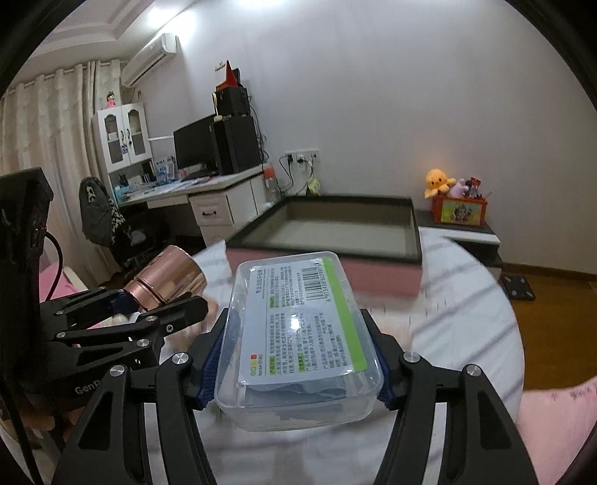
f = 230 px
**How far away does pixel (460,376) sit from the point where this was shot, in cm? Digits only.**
6.0

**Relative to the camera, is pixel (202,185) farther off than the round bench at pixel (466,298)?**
yes

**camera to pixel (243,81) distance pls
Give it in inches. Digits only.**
48.9

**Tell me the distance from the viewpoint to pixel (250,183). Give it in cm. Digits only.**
132.2

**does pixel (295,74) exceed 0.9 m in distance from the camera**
yes

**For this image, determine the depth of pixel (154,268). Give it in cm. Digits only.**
16.1

